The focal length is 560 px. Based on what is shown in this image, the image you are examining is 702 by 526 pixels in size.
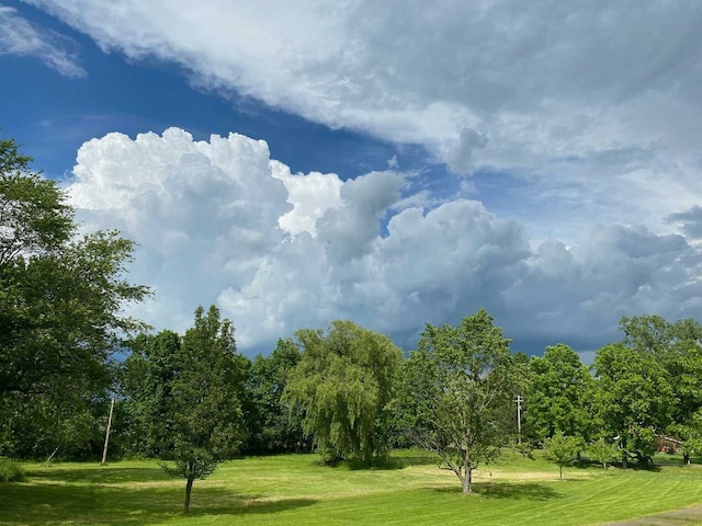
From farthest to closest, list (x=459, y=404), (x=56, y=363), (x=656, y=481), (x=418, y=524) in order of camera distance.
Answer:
1. (x=656, y=481)
2. (x=459, y=404)
3. (x=56, y=363)
4. (x=418, y=524)

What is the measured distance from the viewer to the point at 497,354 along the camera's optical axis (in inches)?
1340

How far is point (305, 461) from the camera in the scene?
6075 cm

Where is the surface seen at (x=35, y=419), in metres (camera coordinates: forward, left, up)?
(26.70, 14.96, -7.42)

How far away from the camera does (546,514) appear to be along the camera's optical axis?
24.9 meters

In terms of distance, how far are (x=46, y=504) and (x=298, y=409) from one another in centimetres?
3056

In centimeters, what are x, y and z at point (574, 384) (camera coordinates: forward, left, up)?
(6806, -2699, -1466)

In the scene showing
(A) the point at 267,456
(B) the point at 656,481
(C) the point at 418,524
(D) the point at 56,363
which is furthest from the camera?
(A) the point at 267,456

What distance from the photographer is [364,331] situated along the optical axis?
179ft

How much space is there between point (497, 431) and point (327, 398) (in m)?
19.6

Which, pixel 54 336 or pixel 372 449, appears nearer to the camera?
pixel 54 336

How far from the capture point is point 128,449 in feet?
201

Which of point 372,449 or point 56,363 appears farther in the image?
point 372,449

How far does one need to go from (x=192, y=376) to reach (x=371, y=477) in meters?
21.9

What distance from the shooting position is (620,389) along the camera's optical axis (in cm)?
5766

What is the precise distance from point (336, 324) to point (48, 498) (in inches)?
1195

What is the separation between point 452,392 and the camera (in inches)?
1325

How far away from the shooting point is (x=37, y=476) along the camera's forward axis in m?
41.4

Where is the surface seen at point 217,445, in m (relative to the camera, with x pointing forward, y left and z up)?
(26.33, 6.23, -8.54)

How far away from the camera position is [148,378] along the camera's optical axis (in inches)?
2675

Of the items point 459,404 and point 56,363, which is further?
point 459,404

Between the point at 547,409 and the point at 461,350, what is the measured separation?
124 ft

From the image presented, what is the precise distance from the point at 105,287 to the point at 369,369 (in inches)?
1114
